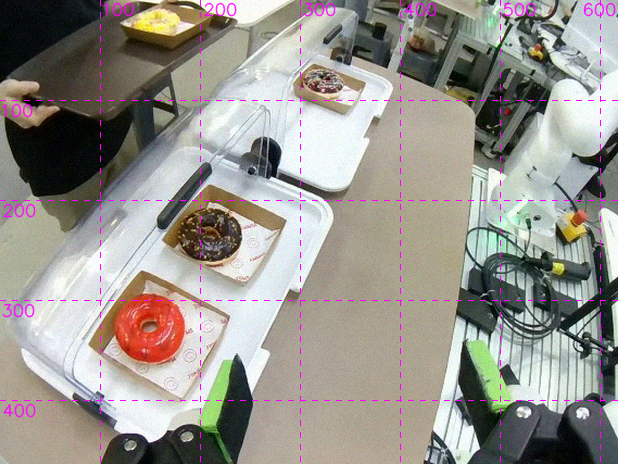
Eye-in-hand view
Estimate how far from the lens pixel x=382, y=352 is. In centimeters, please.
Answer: 53.7
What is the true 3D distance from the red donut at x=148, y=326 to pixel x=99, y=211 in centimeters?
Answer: 16.8
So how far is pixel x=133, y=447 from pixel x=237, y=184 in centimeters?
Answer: 58.0
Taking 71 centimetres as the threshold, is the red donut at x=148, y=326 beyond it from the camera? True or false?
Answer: false
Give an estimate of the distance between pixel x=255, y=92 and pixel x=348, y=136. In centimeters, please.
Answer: 29.7
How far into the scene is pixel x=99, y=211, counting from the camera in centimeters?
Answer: 38.7
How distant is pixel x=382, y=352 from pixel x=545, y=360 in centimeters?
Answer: 48.0
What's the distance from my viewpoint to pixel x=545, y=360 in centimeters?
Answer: 73.6
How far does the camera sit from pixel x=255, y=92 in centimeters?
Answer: 54.8
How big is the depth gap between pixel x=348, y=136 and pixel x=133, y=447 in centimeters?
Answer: 71.2
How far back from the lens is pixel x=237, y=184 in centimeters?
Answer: 64.6
